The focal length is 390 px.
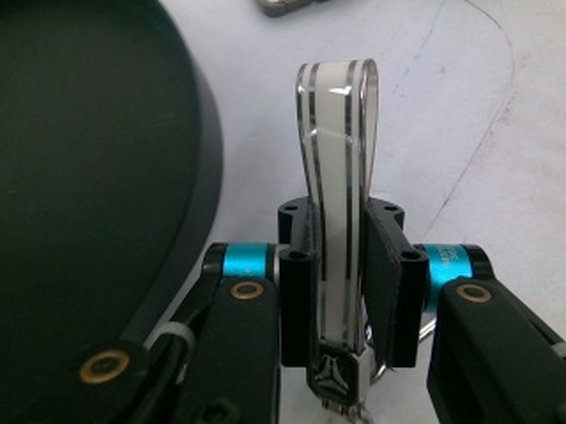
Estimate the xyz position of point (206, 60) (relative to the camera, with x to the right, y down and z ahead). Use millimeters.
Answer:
(-29, -57, 146)

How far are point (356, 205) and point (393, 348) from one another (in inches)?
1.30

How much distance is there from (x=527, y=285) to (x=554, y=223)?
0.078ft

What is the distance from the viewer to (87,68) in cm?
14.8

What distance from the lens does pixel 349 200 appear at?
0.299 ft

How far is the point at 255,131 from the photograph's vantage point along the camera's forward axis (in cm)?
14.2

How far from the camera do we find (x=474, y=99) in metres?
0.136

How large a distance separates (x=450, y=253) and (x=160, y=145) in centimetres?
10.6

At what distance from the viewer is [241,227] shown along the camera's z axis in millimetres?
139

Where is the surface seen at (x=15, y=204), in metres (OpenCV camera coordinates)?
(-0.098, -0.003, 0.144)

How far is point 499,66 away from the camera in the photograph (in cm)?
13.7

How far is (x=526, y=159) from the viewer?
0.132m

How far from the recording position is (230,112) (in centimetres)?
14.3

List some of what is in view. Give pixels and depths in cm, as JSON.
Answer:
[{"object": "white mat", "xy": [563, 159], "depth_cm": 13.1}, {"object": "black tray", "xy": [59, 177], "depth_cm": 14.4}]

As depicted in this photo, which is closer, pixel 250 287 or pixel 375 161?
pixel 250 287

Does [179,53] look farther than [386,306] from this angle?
Yes

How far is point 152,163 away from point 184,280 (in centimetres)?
4.4
